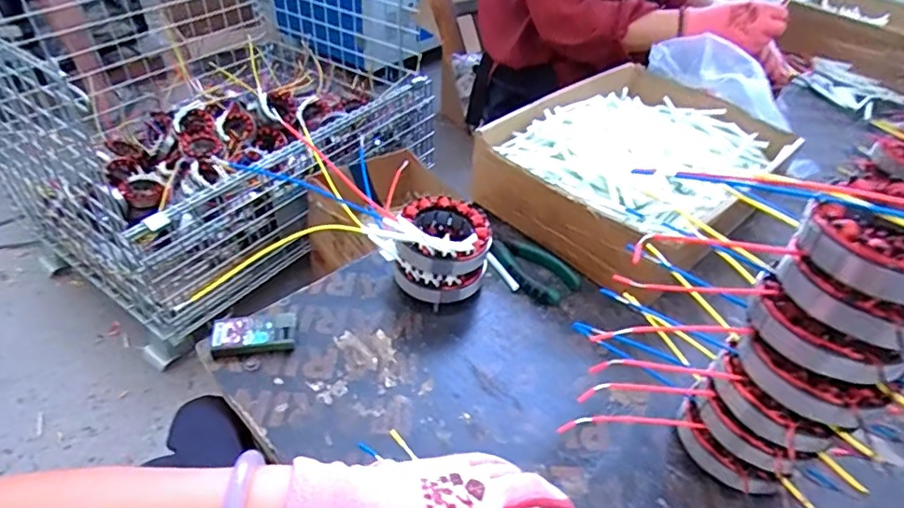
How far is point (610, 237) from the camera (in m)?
0.58
